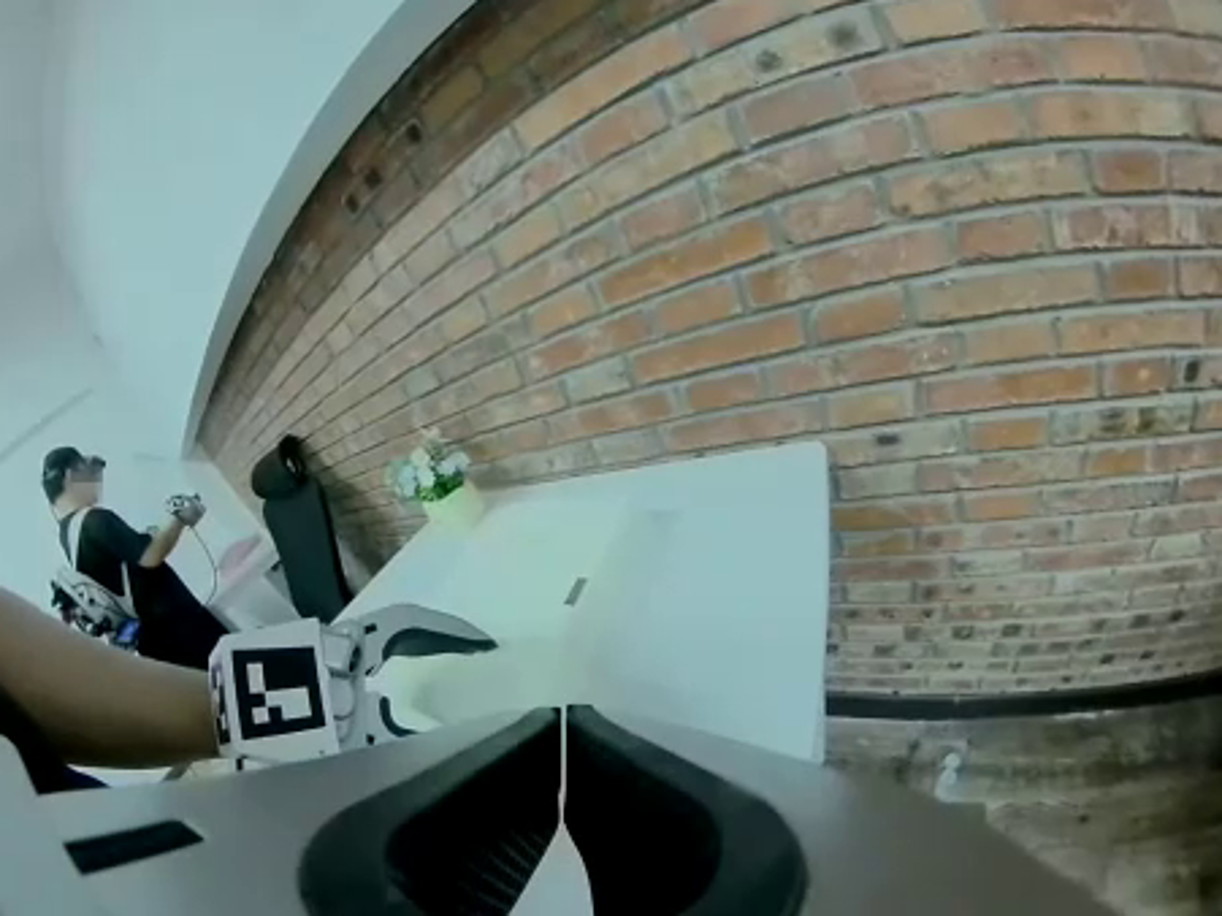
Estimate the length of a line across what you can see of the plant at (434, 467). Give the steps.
Physical size ≈ 14.5 cm
Endpoints: (399, 497), (457, 449)
Size in pixels = sqrt((457 - 399)^2 + (497 - 449)^2) = 75 px
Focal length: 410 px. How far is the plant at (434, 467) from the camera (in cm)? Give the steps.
Distance = focal length * physical size / size in pixels = 410 * 14.5 / 75 = 79.3 cm
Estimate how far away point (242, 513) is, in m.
2.233
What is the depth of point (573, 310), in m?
0.563
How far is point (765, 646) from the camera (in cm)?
32.0
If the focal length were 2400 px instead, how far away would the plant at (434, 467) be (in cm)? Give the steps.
Distance = focal length * physical size / size in pixels = 2400 * 14.5 / 75 = 464.0 cm
